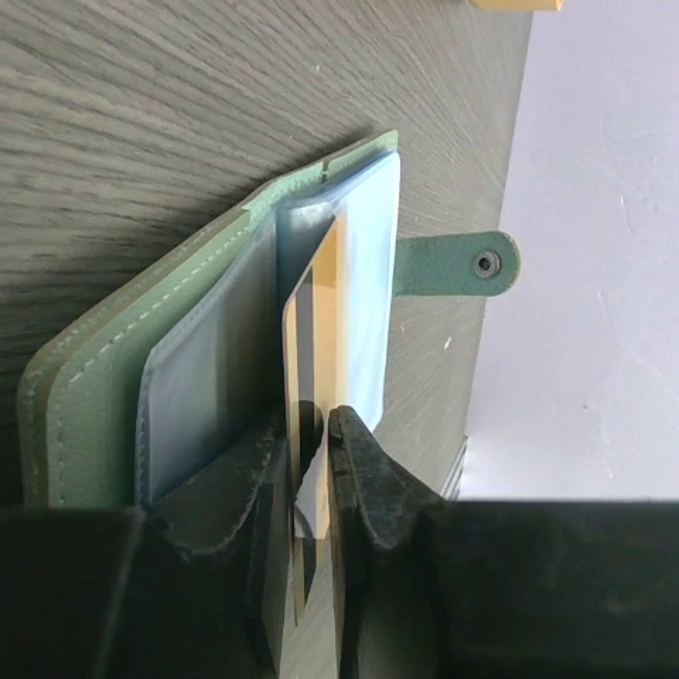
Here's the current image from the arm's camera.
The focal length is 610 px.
Question: Using a heat-style depth colormap where near is light and far is dark, would the gold credit card seen at (314,307) or the sage-green folding wallet seen at (81,381) be the darker patch? Answer the sage-green folding wallet seen at (81,381) or the gold credit card seen at (314,307).
Answer: the gold credit card

Question: Would a coin placed midway between the sage-green folding wallet seen at (81,381) and the gold credit card seen at (314,307) be on the left of the gold credit card seen at (314,307) in the photo?
Answer: yes

Question: Seen from the camera, does reaching the gold credit card seen at (314,307) from its left put the hand between the sage-green folding wallet seen at (81,381) and the gold credit card seen at (314,307)?
Answer: yes

